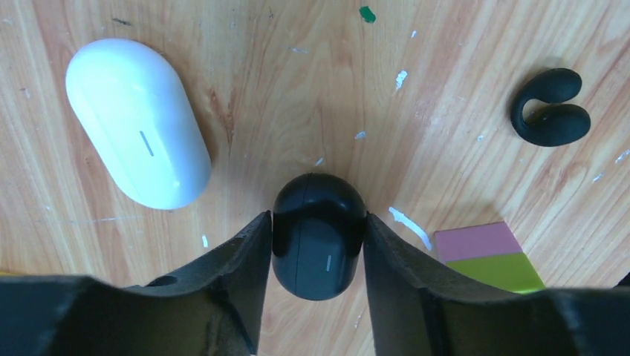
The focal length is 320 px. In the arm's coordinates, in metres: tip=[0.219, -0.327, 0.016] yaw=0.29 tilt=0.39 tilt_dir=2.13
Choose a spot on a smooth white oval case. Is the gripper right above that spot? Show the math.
Smooth white oval case: pixel (128, 98)
Spot straight below the gripper: (317, 218)
Offset right in the picture ≈ -0.061 m
Offset up in the picture ≈ 0.060 m
Picture right, in the arm's axes = (cos(yaw), sin(yaw)) = (cos(0.29), sin(0.29)) = (0.958, 0.286)
Picture up, in the arm's axes = (-sin(yaw), cos(yaw)) = (-0.286, 0.958)
Move = offset right × picture right + offset up × picture up = -0.061 × (0.958, 0.286) + 0.060 × (-0.286, 0.958) = (-0.076, 0.040) m
New position = tip + move = (0.219, -0.327) + (-0.076, 0.040) = (0.143, -0.287) m
Distance to move = √((-0.076)² + 0.040²) = 0.086 m
Lined up (within 0.02 m)? 0.086 ≥ 0.02, so no
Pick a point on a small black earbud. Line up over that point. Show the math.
Small black earbud: pixel (556, 126)
Spot straight below the gripper: (317, 218)
Offset right in the picture ≈ 0.084 m
Offset up in the picture ≈ 0.052 m
Picture right, in the arm's axes = (cos(yaw), sin(yaw)) = (cos(0.29), sin(0.29)) = (0.958, 0.286)
Picture up, in the arm's axes = (-sin(yaw), cos(yaw)) = (-0.286, 0.958)
Move = offset right × picture right + offset up × picture up = 0.084 × (0.958, 0.286) + 0.052 × (-0.286, 0.958) = (0.066, 0.074) m
New position = tip + move = (0.219, -0.327) + (0.066, 0.074) = (0.285, -0.253) m
Distance to move = √(0.066² + 0.074²) = 0.099 m
Lined up before the move (within 0.02 m)? 0.099 ≥ 0.02, so no
